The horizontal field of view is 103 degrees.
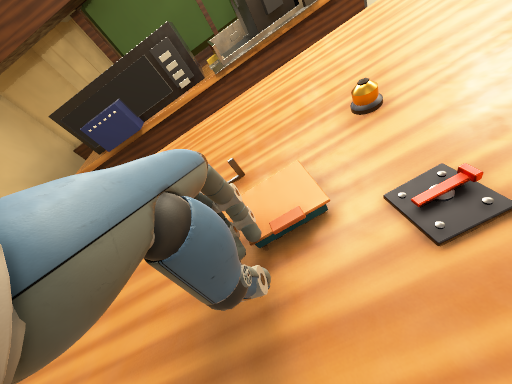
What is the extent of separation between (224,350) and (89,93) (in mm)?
1602

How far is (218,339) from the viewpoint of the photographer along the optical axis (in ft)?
0.855

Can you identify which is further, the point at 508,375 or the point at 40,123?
the point at 40,123

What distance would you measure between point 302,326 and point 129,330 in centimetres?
29.7

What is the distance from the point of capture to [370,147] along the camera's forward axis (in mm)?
333

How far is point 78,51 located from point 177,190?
254.6cm

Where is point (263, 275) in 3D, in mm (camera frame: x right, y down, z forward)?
(8, 87, 214)

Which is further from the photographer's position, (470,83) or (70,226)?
(470,83)

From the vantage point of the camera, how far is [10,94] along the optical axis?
6.198 ft

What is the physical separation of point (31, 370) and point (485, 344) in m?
0.275

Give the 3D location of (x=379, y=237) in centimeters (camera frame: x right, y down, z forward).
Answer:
(14.7, 5.4, 24.3)

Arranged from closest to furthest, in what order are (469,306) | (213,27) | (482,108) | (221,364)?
(469,306), (221,364), (482,108), (213,27)

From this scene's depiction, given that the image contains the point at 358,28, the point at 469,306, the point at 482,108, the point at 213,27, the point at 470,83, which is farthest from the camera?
the point at 213,27

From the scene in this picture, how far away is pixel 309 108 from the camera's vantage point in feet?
1.628

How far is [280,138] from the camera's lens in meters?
0.476

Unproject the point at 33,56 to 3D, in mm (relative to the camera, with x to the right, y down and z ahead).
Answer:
(-1931, -1176, 1776)

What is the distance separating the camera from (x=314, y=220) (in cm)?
30.0

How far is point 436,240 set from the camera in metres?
0.209

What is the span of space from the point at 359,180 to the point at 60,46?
2613 mm

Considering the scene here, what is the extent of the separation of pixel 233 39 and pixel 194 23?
51.1 centimetres

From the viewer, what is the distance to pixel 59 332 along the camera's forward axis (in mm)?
64

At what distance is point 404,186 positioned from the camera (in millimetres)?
258

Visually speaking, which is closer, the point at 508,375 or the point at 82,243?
the point at 82,243
